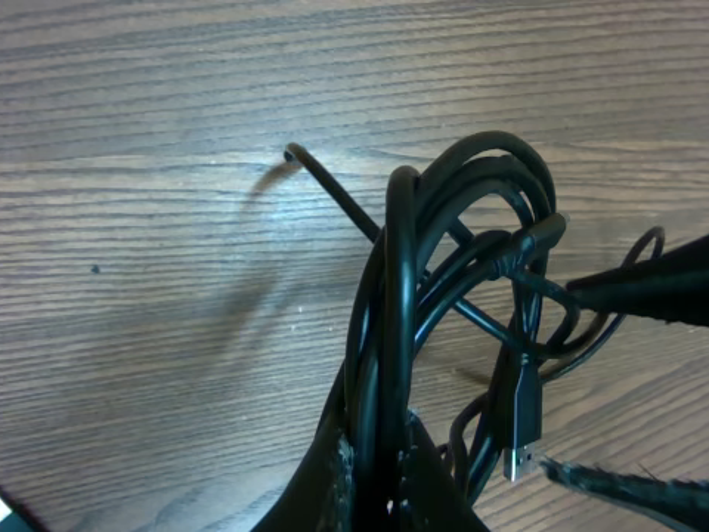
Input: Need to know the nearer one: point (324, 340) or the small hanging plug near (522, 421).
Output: The small hanging plug near (522, 421).
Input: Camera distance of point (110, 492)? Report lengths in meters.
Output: 0.229 m.
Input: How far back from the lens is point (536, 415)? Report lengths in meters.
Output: 0.164 m.
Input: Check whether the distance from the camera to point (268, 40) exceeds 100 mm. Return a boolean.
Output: True
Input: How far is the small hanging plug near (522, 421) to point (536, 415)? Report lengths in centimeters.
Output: 0.7 cm.
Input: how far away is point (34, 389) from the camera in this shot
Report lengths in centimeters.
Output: 22.3 cm.
